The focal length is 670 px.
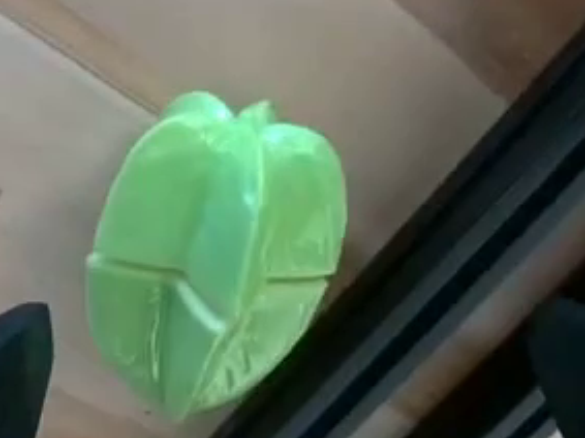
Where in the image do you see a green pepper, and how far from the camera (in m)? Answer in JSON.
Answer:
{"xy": [222, 257], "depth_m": 0.126}

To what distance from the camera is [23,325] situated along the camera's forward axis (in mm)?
91

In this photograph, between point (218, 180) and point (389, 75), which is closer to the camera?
point (218, 180)

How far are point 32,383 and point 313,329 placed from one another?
10.1 cm

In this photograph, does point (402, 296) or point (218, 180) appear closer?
point (218, 180)

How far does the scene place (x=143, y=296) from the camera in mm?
134

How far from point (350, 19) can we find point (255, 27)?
22 millimetres

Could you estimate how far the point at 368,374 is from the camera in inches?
7.03

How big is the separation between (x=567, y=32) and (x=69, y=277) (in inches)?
5.32

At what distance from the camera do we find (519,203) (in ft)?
0.532

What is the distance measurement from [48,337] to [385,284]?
96 millimetres

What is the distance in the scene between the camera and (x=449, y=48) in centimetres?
16.1

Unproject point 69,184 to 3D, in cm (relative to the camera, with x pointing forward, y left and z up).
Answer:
(15.3, 5.2, 0.8)

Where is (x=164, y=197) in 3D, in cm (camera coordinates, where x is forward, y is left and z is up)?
(12.8, 2.5, 0.4)

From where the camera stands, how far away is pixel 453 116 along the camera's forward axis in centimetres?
16.9

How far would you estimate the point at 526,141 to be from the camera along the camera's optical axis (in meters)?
0.163

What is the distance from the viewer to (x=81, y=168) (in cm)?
15.1

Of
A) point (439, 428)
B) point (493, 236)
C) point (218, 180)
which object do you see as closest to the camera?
point (218, 180)

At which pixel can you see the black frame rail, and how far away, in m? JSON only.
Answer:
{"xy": [495, 257], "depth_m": 0.169}
